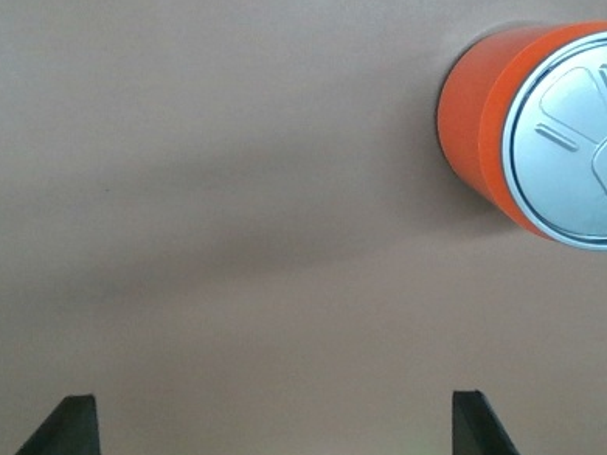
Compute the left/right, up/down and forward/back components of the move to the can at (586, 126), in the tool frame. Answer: 208mm to the right, 69mm up and 276mm forward
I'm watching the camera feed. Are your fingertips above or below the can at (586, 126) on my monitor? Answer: below
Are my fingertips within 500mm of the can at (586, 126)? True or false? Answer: true
